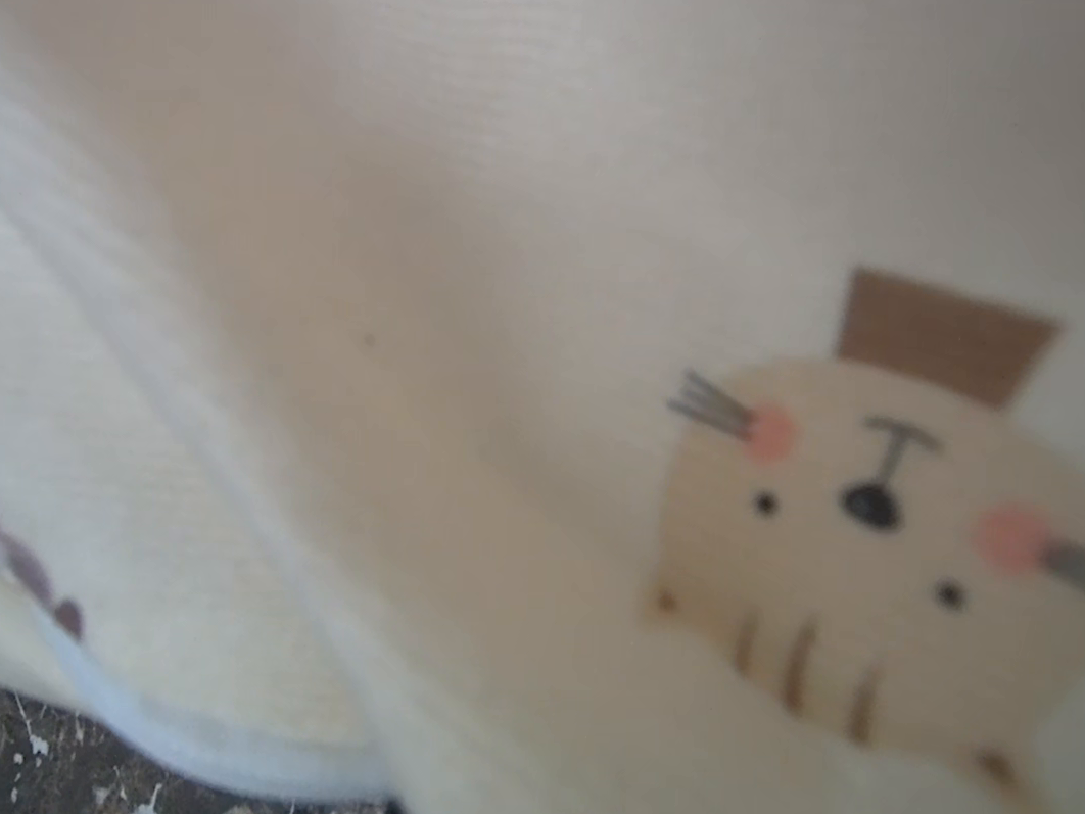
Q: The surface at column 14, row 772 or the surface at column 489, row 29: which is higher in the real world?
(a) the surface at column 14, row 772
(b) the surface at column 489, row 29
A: b
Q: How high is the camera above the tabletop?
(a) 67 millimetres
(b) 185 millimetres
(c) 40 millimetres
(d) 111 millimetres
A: b
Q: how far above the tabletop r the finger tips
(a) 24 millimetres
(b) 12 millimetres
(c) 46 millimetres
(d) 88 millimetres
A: d
